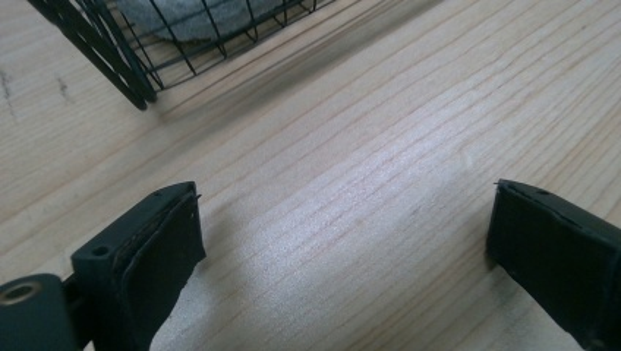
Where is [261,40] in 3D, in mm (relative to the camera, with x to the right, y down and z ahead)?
(-21, -58, 135)

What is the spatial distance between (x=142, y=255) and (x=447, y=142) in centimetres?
10.0

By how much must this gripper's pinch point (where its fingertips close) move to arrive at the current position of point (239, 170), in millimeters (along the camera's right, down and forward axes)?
(-35, -9, 1)

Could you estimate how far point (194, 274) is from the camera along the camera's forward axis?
0.339 ft

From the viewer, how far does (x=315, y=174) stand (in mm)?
112

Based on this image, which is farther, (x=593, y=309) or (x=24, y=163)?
(x=24, y=163)

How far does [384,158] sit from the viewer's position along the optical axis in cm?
11.3

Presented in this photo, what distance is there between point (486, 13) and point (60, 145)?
18.0cm

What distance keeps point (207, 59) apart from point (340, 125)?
64 millimetres

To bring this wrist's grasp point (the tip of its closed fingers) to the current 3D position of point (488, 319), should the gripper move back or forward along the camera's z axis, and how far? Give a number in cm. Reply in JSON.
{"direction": "back", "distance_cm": 2.1}

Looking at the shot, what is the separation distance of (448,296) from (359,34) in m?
0.10

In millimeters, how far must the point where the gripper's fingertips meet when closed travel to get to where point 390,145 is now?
26

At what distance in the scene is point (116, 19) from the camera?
146mm

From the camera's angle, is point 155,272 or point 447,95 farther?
point 447,95

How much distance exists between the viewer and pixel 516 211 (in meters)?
0.08

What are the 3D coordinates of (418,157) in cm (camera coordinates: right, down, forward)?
(3.8, -0.7, 11.2)

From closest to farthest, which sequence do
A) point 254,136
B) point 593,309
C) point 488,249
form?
point 593,309
point 488,249
point 254,136

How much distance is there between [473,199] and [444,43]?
6.6 cm

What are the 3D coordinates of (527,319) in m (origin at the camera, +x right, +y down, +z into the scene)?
(0.063, 0.042, 0.091)

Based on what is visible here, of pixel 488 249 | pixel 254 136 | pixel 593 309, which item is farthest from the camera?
pixel 254 136

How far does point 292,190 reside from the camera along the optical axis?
0.364 ft

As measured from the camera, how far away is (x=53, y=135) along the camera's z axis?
0.412ft

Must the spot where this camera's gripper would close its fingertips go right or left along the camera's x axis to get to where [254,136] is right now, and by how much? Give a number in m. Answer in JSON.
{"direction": "left", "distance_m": 0.031}

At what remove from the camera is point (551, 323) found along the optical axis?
0.297ft

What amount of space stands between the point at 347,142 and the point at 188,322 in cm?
7.9

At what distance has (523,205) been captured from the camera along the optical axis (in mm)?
74
